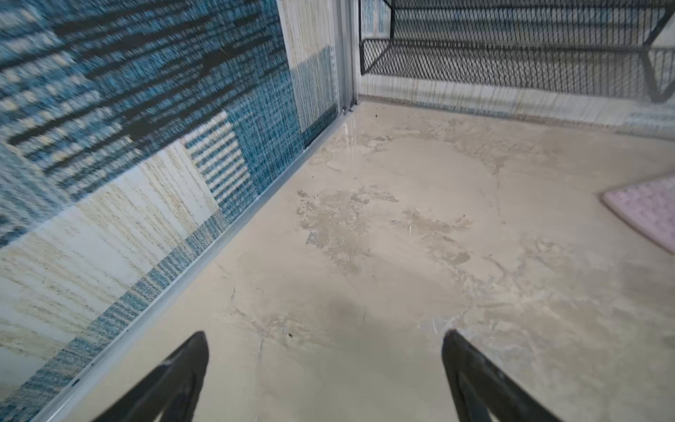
Depth-wise, of pixel [553, 198] and pixel [341, 15], the nearer is pixel [553, 198].
The distance between the lens and pixel [200, 23] is 25.2 centimeters.
The camera's distance to pixel [304, 114] comes out to 45.1 centimeters.
The range from the camera to pixel [216, 328] is 21.2 centimeters.
